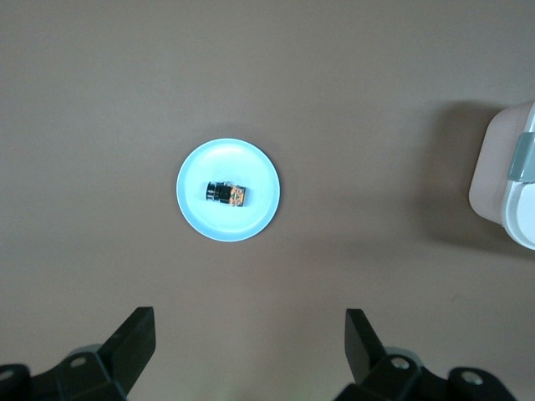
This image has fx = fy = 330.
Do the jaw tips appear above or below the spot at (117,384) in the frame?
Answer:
In the frame, the jaw tips are above the spot at (117,384).
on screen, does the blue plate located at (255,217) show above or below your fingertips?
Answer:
In the camera image, the blue plate located at (255,217) is above the fingertips.
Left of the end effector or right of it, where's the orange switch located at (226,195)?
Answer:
For the orange switch located at (226,195), it's left.
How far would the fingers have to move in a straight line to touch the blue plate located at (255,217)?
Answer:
The gap is 43.7 centimetres.
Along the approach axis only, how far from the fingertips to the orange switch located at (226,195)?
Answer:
40.9 centimetres ahead.
